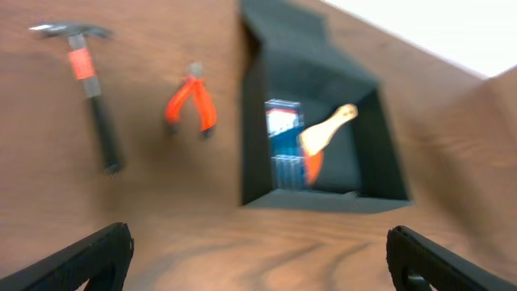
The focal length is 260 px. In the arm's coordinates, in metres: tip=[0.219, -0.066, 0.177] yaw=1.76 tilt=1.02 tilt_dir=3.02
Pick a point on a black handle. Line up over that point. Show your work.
Black handle: pixel (114, 166)
Going straight down, the gripper lands at: (169, 266)
Error right in the picture ≈ -0.067 m
Error up in the picture ≈ 0.087 m
Picture right, in the arm's axes = (cos(yaw), sin(yaw)) = (cos(1.76), sin(1.76)) = (-0.188, 0.982)
Picture up, in the arm's axes = (-sin(yaw), cos(yaw)) = (-0.982, -0.188)
Move = error right × picture right + error up × picture up = -0.067 × (-0.188, 0.982) + 0.087 × (-0.982, -0.188) = (-0.073, -0.082) m
Goal = tip + move = (0.219, -0.066) + (-0.073, -0.082) = (0.146, -0.148) m
Distance to move = √((-0.073)² + (-0.082)²) = 0.110 m
Lined up already (within 0.02 m)? 0.110 ≥ 0.02, so no
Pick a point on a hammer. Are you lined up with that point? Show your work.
Hammer: pixel (74, 31)
Going straight down, the gripper lands at: (169, 266)
Error right in the picture ≈ -0.143 m
Error up in the picture ≈ 0.235 m
Picture right, in the arm's axes = (cos(yaw), sin(yaw)) = (cos(1.76), sin(1.76)) = (-0.188, 0.982)
Picture up, in the arm's axes = (-sin(yaw), cos(yaw)) = (-0.982, -0.188)
Move = error right × picture right + error up × picture up = -0.143 × (-0.188, 0.982) + 0.235 × (-0.982, -0.188) = (-0.204, -0.185) m
Goal = tip + move = (0.219, -0.066) + (-0.204, -0.185) = (0.015, -0.251) m
Distance to move = √((-0.204)² + (-0.185)²) = 0.275 m
Lined up (within 0.02 m)? 0.275 ≥ 0.02, so no
